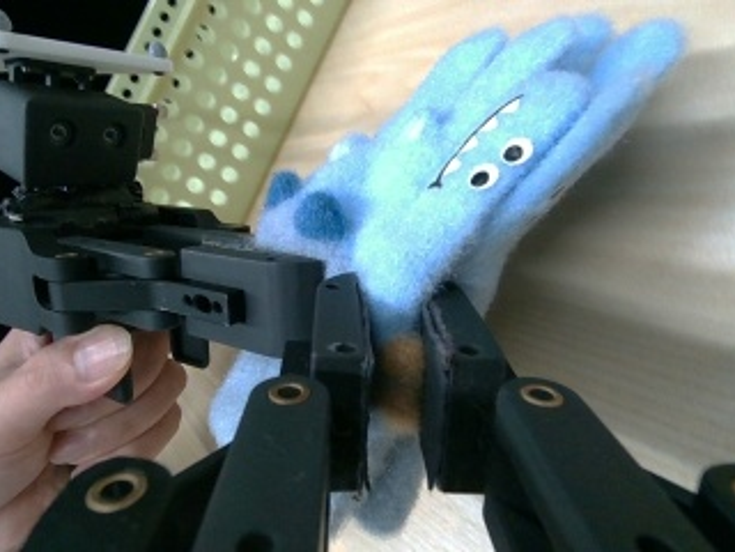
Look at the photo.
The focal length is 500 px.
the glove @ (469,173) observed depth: 0.090 m.
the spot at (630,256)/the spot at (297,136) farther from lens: The spot at (297,136).
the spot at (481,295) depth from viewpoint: 0.099 m.
